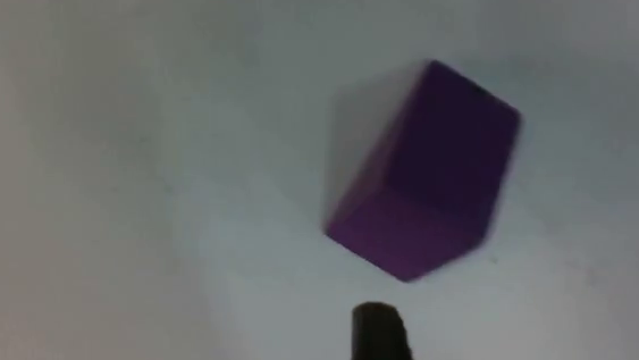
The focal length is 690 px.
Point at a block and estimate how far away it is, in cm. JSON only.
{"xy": [423, 172], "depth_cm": 16.8}
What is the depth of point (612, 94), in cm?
18.2
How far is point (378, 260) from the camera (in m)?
0.20
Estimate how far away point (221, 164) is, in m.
0.20
